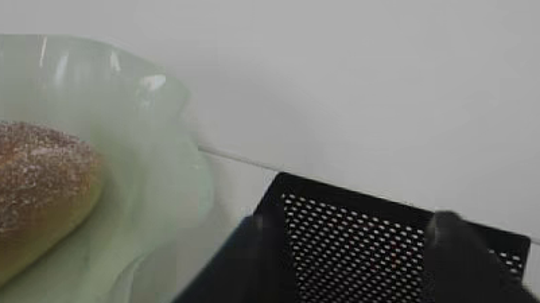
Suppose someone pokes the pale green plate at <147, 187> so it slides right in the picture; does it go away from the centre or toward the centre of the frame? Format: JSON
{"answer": "toward the centre"}
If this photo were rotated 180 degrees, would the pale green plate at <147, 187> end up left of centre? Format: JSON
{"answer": "no"}
